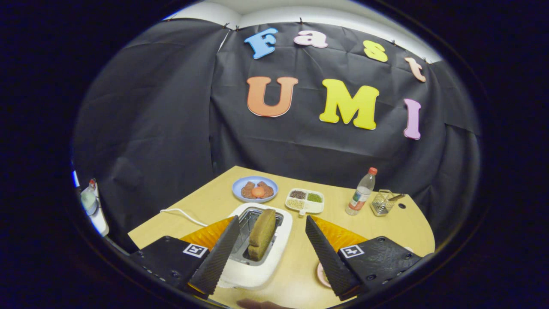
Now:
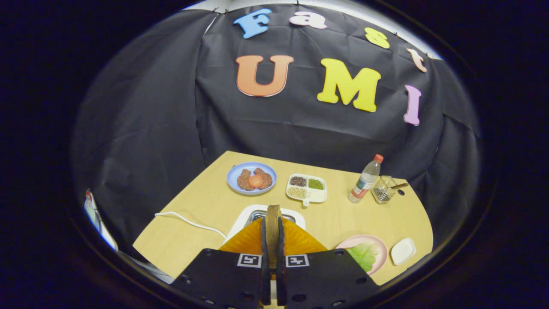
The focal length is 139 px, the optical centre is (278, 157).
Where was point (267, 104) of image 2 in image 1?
[274, 123]
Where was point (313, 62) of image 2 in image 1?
[315, 83]
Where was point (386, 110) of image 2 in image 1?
[385, 126]
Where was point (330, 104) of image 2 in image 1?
[332, 123]
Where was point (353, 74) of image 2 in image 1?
[352, 93]
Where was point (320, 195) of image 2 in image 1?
[317, 207]
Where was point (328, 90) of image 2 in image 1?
[329, 111]
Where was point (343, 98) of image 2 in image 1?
[343, 117]
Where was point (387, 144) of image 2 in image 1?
[388, 160]
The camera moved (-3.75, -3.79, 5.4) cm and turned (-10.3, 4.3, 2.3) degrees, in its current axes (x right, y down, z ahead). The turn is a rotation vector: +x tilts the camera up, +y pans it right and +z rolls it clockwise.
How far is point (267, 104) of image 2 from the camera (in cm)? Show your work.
Match in image 1: (274, 123)
Lens distortion: too large to triangulate
Depth by eye ~ 70.0 cm
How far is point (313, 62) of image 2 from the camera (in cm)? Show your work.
Match in image 1: (315, 83)
Lens distortion: too large to triangulate
Depth by eye ~ 55.8 cm
